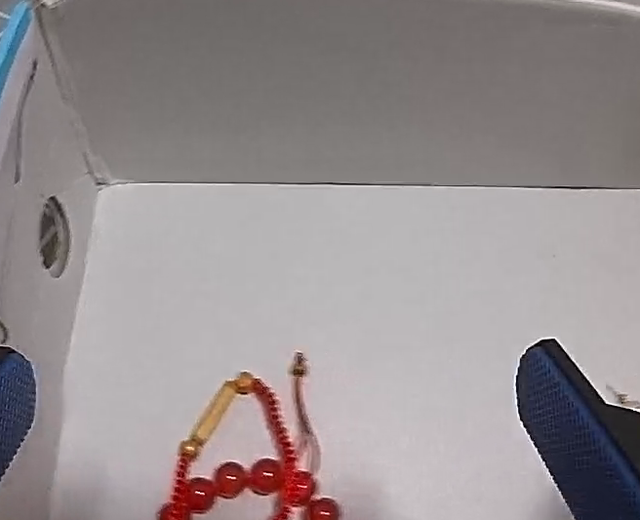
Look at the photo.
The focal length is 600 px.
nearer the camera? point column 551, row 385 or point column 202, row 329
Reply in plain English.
In the comparison between point column 551, row 385 and point column 202, row 329, the closer to the camera is point column 551, row 385.
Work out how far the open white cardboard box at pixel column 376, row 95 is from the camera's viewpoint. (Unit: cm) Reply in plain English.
The camera is separated from the open white cardboard box at pixel column 376, row 95 by 24.6 centimeters.
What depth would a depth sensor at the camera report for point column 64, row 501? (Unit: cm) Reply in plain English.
Point column 64, row 501 sits 21.4 centimeters from the camera.
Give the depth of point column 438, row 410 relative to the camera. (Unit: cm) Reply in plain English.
The depth of point column 438, row 410 is 24.7 centimeters.
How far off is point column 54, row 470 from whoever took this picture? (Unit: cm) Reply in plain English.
From the lens, point column 54, row 470 is about 21.8 centimeters away.
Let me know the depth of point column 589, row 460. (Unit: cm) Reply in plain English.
Point column 589, row 460 appears at a camera distance of 8.6 centimeters.
